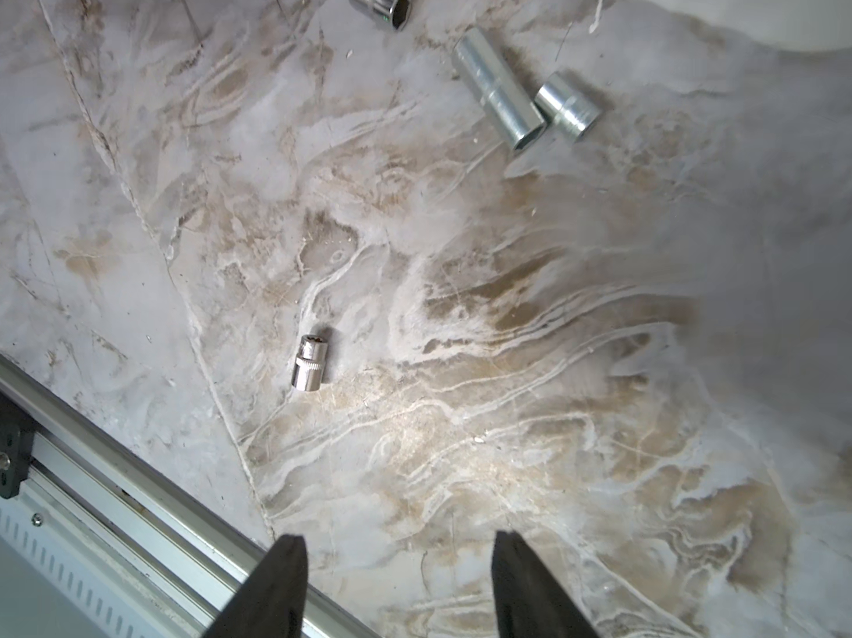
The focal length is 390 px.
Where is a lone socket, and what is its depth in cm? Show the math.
Location: (311, 362)
Edge pixels: (305, 392), (313, 336)
Size in pixels = √((313 - 305)² + (392 - 336)²) = 57 px
Physical size ≈ 2.8 cm
Distance = focal length · physical size / size in pixels = 390 · 2.8 / 57 = 19.2 cm
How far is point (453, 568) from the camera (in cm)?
20.7
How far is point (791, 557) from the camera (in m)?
0.159
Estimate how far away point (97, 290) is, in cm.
26.8
